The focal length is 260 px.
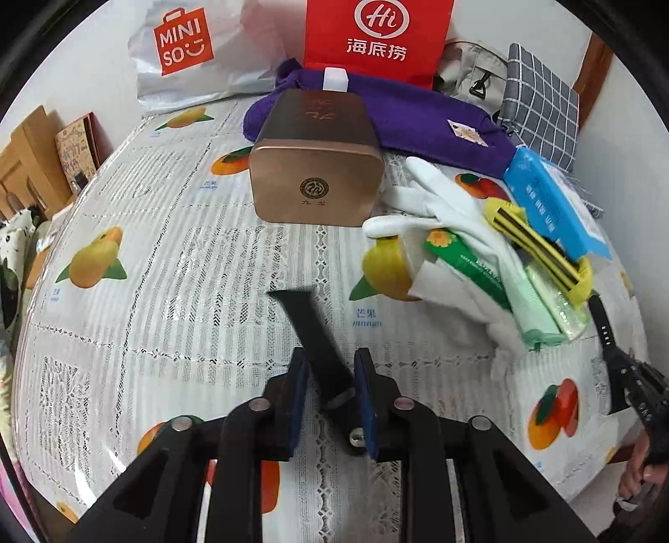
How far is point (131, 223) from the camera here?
165mm

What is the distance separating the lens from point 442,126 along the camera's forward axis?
298 mm

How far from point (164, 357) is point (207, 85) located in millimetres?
366

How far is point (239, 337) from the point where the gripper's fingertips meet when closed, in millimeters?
51

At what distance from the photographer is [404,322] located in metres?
0.148

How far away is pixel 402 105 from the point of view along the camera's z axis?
320 mm

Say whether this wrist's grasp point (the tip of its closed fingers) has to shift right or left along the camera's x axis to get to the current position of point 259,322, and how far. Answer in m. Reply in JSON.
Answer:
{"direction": "left", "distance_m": 0.039}

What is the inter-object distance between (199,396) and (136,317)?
6.9 centimetres

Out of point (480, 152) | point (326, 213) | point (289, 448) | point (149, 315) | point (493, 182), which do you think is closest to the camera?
point (289, 448)

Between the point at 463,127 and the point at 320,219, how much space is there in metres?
0.319

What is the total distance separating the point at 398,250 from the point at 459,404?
0.361 feet

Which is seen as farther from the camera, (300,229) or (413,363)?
(300,229)

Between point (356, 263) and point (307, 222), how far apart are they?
46 millimetres

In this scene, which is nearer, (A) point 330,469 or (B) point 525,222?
(A) point 330,469

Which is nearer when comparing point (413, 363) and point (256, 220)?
point (413, 363)

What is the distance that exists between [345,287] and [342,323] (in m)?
0.024

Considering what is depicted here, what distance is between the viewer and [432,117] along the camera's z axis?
311 mm

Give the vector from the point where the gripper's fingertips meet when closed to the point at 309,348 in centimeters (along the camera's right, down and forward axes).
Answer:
(-1.1, -0.4, 0.3)

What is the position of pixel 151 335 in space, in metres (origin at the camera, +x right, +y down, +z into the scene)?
(-0.108, 0.027, 0.126)

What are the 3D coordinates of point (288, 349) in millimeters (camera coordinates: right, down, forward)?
(-22, 32, 134)

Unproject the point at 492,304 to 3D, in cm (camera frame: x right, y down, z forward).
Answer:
(10.4, 0.9, 14.2)

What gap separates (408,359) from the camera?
0.137 metres

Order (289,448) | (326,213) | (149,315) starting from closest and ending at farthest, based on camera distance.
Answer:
(289,448) → (149,315) → (326,213)

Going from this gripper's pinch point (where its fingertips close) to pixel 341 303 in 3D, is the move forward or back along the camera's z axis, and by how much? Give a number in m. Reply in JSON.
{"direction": "forward", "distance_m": 0.020}

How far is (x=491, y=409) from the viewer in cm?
12.5

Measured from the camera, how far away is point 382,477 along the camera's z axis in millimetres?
105

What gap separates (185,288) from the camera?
14.3 centimetres
